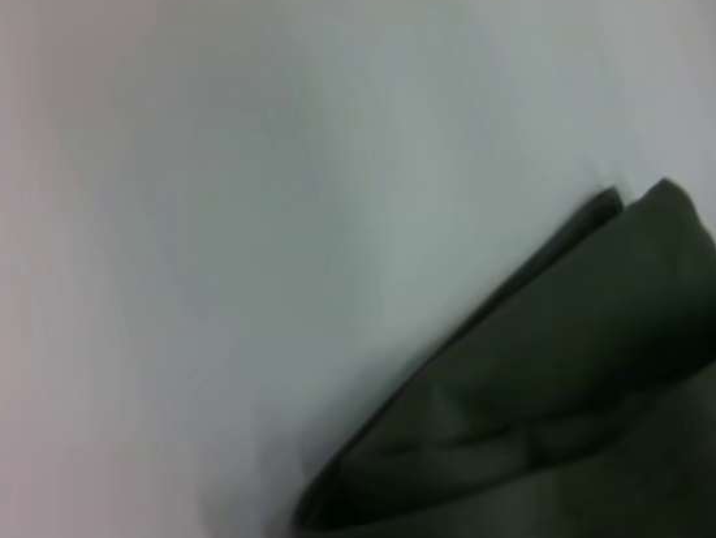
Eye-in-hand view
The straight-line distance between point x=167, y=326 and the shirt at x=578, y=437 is 13 centimeters.
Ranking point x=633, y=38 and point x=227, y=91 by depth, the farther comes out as point x=633, y=38.
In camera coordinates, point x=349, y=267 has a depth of 23 centimeters.
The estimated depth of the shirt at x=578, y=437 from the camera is 24 centimeters.
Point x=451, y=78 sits 28 centimeters from the camera.
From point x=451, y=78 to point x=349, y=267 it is 9 centimeters.
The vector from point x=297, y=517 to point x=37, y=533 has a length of 6 centimeters.
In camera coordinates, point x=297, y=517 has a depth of 19 centimeters.
